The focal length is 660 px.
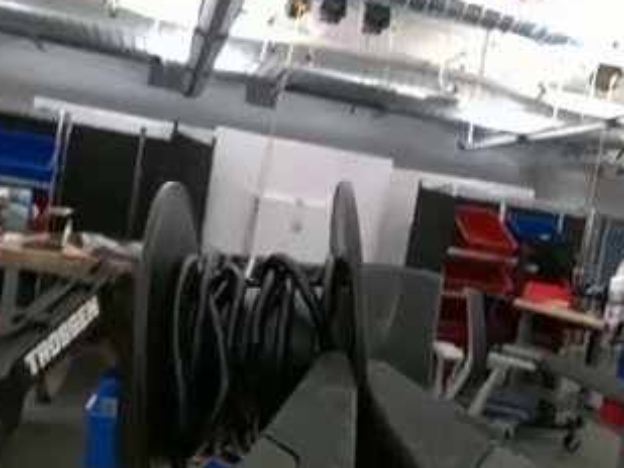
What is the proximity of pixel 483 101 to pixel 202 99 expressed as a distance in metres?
2.34

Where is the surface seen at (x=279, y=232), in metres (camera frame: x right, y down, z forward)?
(-0.255, -0.002, 5.068)

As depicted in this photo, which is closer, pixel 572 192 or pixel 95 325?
pixel 95 325

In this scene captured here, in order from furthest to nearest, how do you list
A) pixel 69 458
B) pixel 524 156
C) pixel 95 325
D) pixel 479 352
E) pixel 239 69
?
pixel 524 156, pixel 239 69, pixel 479 352, pixel 69 458, pixel 95 325

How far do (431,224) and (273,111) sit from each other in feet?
5.56

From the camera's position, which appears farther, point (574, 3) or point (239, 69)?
point (239, 69)

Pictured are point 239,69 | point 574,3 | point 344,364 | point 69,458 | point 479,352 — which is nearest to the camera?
point 344,364

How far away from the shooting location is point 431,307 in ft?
10.08

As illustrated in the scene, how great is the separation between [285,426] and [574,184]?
20.697 ft

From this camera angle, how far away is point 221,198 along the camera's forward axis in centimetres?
495.8

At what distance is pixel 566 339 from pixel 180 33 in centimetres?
358.0

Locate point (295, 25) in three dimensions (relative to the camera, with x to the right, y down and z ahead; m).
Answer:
(-0.129, -1.584, 5.066)

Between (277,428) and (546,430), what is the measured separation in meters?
4.68

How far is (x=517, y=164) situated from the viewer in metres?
5.82

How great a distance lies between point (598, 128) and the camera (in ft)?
18.00

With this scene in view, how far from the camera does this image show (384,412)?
0.08m

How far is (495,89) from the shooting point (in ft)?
17.69

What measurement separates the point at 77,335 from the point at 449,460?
0.53 m

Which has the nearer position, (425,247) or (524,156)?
(425,247)

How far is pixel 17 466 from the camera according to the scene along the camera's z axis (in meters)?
2.64

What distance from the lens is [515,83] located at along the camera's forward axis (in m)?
5.34

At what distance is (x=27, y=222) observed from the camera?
3.24m

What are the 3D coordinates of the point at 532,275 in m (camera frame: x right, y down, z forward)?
(1.549, 0.297, 4.636)
